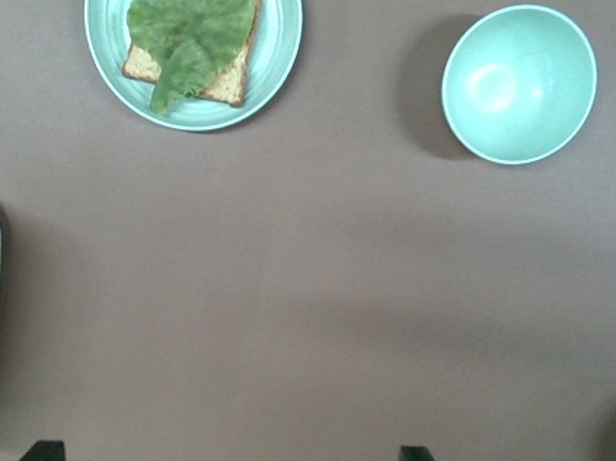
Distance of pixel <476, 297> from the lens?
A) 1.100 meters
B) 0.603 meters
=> B)
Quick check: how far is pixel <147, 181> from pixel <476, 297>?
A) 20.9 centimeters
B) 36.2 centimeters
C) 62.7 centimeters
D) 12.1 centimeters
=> B)
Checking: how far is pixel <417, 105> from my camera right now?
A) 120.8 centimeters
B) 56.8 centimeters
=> B)
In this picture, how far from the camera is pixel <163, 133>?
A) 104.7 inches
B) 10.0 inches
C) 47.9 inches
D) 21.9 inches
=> D)
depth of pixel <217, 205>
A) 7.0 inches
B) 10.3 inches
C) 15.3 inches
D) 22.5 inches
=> D)
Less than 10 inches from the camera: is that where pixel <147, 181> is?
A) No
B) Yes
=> A)
